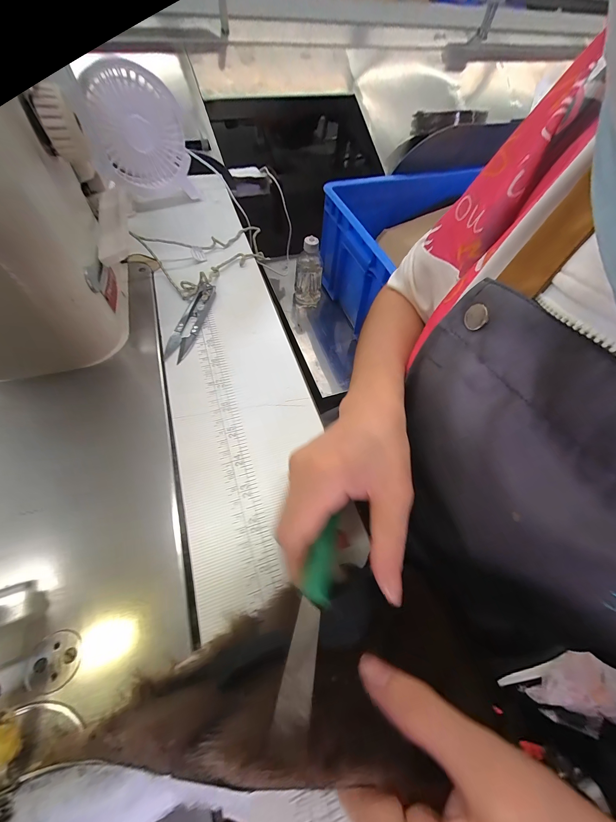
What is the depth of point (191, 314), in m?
0.284
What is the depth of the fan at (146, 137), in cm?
35.6
